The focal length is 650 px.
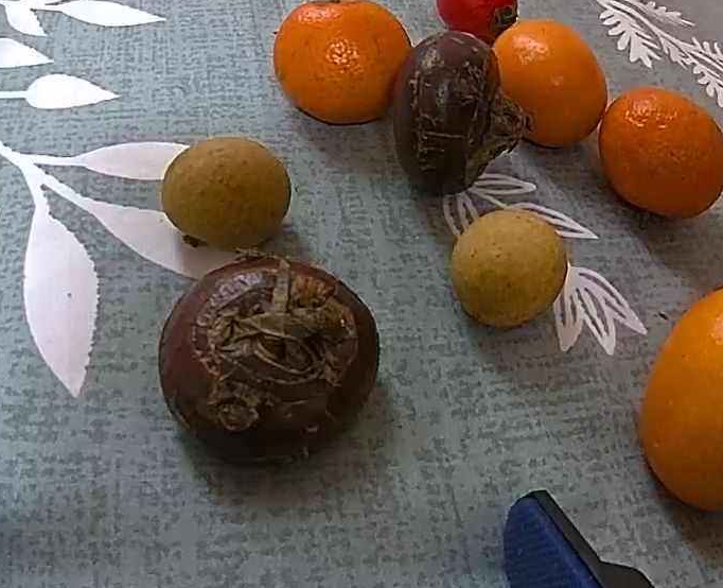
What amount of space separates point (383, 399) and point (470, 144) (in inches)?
2.53

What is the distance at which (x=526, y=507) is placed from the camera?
0.350 feet

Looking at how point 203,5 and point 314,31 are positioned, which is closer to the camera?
point 314,31

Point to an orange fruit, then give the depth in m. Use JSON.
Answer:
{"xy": [721, 399], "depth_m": 0.109}

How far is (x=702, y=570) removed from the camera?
0.114 metres

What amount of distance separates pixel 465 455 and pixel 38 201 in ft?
0.389

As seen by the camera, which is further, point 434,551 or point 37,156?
point 37,156

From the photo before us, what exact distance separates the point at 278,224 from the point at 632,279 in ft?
0.305

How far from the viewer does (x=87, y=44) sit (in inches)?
7.72

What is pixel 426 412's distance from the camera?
13.1cm

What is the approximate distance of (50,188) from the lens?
15.3 cm

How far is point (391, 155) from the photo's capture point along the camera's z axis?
0.179 m

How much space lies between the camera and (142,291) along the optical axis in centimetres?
13.8

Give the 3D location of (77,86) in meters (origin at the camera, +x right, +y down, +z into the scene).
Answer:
(-0.085, -0.065, 0.181)

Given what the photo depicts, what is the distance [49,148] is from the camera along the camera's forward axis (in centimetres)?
16.2

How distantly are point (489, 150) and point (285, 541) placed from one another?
10.3 cm

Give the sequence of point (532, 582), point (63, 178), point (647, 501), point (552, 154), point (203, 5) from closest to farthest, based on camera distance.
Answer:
point (532, 582) → point (647, 501) → point (63, 178) → point (552, 154) → point (203, 5)

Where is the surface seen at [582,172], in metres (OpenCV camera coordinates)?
(0.068, -0.036, 0.188)
